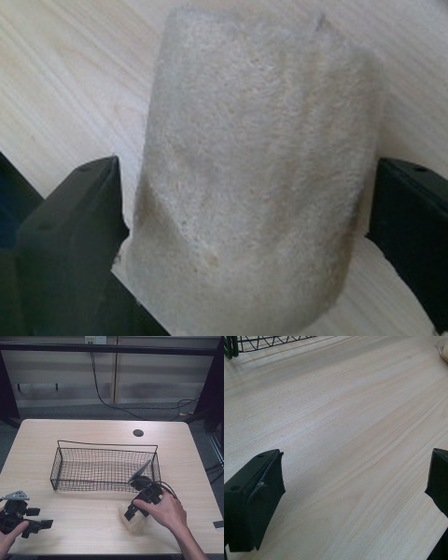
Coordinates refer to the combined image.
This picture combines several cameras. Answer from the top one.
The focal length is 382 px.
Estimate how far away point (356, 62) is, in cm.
7.2
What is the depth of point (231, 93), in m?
0.072
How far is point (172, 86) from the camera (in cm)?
7.8
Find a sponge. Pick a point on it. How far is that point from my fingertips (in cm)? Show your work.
Where the fingertips would meet: at (242, 179), depth ≈ 11.2 cm
Sponge: at (254, 202), depth ≈ 7.6 cm
Forward = object depth − fingertip depth = 7.6 − 11.2 = -3.6 cm
Right of the fingertips ≈ -0.1 cm
Down from the fingertips ≈ 0.2 cm
Straight-line distance = √(forward² + right² + down²) = √((-3.6)² + (-0.1)² + 0.2²) = 3.6 cm
